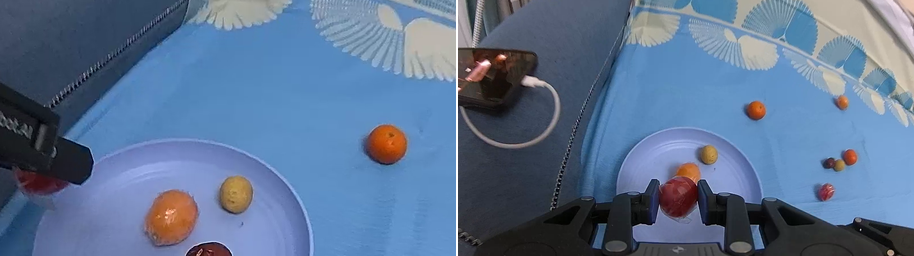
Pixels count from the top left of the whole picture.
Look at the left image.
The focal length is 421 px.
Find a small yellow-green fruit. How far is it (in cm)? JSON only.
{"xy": [236, 194], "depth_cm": 32.7}
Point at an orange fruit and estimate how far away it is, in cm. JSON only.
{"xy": [170, 216], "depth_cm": 30.2}
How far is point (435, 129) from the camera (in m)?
0.41
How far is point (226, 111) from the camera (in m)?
0.44
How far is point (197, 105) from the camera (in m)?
0.44
